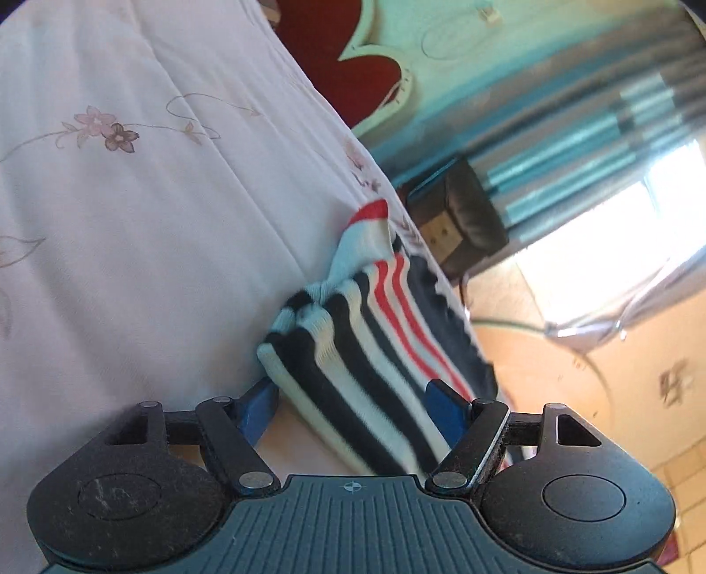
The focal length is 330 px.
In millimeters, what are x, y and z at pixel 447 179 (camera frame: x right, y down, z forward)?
(380, -513, 1230)

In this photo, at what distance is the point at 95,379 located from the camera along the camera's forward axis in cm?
7.0

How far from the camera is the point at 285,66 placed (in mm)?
298

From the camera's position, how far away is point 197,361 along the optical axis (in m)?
0.103

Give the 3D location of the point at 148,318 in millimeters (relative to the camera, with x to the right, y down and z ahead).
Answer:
(-67, 4, 93)

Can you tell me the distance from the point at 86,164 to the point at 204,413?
0.102m

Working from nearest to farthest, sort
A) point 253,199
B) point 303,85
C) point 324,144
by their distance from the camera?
point 253,199 < point 324,144 < point 303,85

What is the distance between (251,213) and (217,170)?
0.030 m

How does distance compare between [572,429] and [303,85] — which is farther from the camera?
[303,85]

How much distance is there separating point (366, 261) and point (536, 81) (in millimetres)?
1539

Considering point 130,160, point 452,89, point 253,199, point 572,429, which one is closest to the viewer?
point 572,429

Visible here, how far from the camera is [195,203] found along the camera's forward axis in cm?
13.0

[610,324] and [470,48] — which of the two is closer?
[470,48]

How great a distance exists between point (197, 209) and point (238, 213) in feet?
0.083

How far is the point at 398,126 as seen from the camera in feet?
4.593

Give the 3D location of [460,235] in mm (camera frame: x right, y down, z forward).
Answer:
(454, -304, 1342)

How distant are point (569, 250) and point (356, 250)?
171.4 centimetres

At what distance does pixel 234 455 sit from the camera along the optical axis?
69mm

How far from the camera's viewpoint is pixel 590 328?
1502mm

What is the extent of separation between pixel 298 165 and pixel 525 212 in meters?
1.465

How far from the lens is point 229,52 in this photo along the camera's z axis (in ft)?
0.680

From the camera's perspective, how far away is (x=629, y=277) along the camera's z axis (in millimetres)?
1384

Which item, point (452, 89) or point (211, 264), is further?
point (452, 89)
